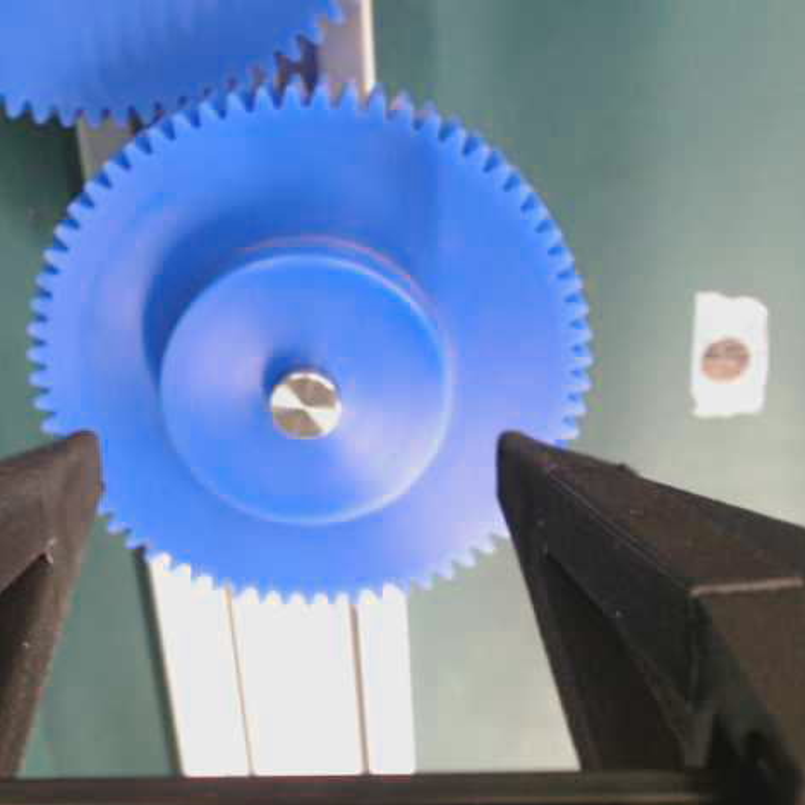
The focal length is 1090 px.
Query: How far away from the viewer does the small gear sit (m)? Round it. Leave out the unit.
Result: 0.18
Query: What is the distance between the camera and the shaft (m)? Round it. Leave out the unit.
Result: 0.18
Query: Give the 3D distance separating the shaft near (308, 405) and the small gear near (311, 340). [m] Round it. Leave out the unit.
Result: 0.01
